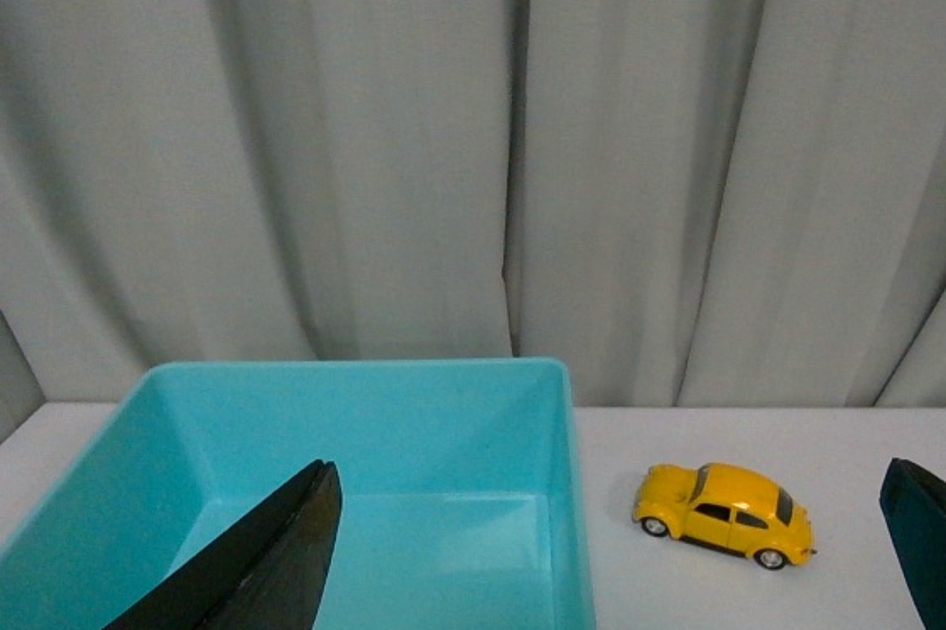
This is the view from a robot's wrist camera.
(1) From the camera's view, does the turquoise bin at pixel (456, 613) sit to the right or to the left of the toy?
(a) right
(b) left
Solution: b
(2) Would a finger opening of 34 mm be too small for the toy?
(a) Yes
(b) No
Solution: a
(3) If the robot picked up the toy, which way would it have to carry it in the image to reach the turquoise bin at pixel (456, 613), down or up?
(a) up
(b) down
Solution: b
